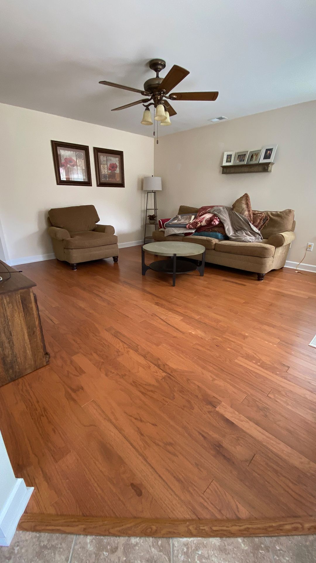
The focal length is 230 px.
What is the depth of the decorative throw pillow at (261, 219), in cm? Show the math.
Opposite edges: (260, 211), (260, 231)
Real size ≈ 30.4 cm
Size in pixels = 231 - 211 = 20 px
Depth = focal length · real size / size in pixels = 230 · 30.4 / 20 = 349.6 cm
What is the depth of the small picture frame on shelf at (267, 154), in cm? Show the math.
Opposite edges: (277, 145), (259, 163)
Real size ≈ 38.1 cm
Size in pixels = √((277 - 259)² + (163 - 145)²) = 25 px
Depth = focal length · real size / size in pixels = 230 · 38.1 / 25 = 350.5 cm
